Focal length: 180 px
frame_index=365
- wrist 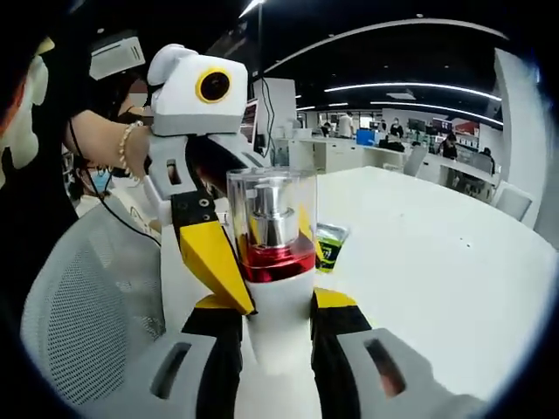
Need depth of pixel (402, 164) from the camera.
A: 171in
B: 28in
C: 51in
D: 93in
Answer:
D
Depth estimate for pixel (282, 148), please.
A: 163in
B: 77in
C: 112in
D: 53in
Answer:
A
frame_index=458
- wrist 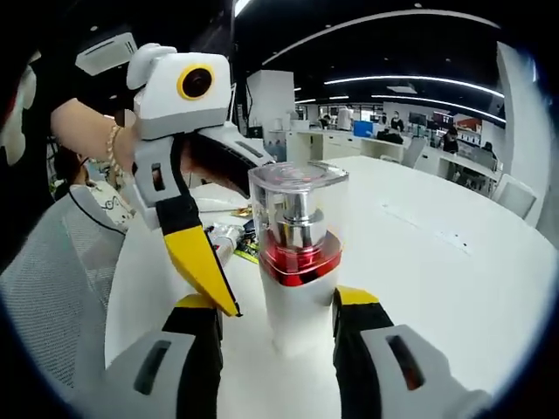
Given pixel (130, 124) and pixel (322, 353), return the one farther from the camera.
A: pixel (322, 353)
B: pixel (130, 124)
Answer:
A
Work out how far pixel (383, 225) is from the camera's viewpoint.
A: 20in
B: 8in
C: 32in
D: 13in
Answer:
D
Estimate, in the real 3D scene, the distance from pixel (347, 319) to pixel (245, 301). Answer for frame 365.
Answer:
2in
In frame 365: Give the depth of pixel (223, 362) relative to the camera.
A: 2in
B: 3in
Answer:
A
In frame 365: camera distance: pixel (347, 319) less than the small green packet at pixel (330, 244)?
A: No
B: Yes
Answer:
B
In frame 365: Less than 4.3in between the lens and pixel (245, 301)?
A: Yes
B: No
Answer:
A
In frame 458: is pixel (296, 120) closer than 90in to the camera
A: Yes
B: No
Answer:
B
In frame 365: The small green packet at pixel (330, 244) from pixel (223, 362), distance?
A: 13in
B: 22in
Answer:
A
